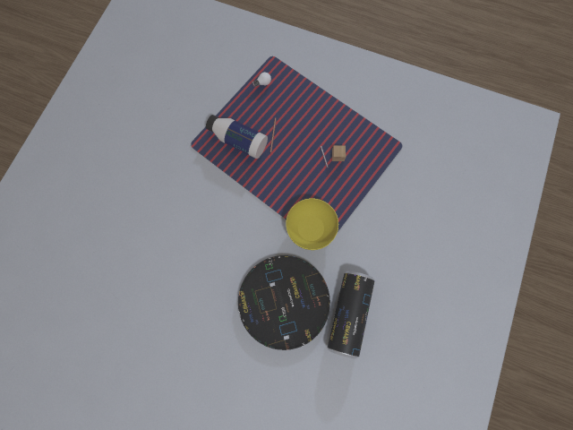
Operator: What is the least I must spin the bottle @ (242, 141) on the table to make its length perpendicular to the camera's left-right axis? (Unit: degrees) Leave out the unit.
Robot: 62
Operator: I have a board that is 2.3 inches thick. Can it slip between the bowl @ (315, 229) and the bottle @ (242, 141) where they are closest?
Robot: yes
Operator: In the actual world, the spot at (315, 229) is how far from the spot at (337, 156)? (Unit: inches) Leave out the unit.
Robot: 5.7
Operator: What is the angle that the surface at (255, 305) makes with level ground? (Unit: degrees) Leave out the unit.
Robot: 0
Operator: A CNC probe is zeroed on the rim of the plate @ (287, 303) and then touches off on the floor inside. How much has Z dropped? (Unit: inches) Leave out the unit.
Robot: 0.4
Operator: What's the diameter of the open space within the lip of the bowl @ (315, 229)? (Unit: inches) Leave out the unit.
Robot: 3.5
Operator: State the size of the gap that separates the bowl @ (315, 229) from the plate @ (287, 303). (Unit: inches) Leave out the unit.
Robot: 0.8
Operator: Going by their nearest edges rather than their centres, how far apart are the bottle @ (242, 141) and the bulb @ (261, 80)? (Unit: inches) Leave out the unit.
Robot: 3.5
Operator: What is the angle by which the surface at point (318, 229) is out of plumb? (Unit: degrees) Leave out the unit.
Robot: 89
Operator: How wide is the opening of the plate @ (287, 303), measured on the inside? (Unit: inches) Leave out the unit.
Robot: 6.1
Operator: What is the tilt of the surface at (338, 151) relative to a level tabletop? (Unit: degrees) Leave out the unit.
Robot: 3
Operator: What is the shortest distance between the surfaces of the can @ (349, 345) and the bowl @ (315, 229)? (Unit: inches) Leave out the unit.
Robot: 2.2
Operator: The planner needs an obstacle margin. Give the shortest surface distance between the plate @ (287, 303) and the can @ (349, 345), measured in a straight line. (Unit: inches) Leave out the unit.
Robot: 0.4
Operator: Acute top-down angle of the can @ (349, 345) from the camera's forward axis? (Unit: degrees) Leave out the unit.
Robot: 16
